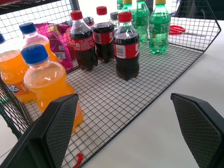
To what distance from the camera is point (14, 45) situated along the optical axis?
285 millimetres

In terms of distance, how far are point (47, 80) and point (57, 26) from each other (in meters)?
0.322

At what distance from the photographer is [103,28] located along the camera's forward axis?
37.3 centimetres

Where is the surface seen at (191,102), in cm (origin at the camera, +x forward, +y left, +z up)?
(7.9, -4.6, -1.0)

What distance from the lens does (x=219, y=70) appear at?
0.348 m

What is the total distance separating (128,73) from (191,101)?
27.3cm

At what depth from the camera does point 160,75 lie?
0.365 meters

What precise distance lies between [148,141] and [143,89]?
0.435ft

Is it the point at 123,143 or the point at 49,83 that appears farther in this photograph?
the point at 123,143

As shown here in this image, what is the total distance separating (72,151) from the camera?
0.755ft

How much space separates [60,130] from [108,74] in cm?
32.8

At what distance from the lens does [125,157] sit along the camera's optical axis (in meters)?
0.211

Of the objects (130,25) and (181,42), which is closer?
(130,25)

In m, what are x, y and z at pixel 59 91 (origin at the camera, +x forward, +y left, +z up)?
(0.206, 0.079, -0.010)

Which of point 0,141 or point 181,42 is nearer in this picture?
point 0,141

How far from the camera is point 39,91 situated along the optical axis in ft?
0.621

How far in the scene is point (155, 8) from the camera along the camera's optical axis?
1.262 feet

